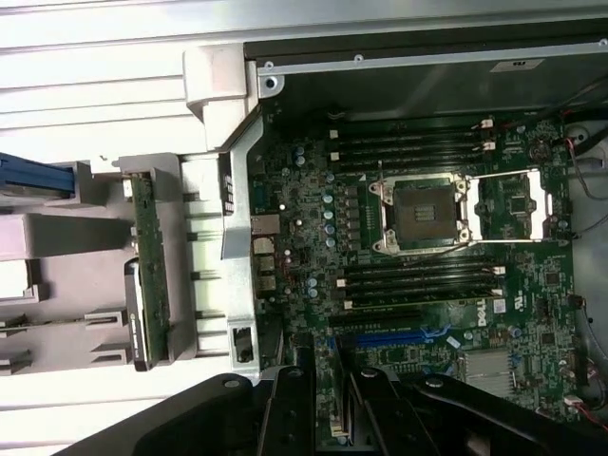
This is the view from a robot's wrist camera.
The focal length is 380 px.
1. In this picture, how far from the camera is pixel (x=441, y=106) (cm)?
33 cm
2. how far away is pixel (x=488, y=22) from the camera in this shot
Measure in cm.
37 cm
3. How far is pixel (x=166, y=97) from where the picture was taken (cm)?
37 cm
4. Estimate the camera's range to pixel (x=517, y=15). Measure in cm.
37 cm
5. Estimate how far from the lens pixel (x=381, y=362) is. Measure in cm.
36 cm
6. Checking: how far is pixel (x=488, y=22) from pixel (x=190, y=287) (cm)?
40 cm
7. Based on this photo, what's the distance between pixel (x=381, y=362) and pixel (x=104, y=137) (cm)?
35 cm
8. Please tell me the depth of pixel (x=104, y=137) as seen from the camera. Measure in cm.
37 cm
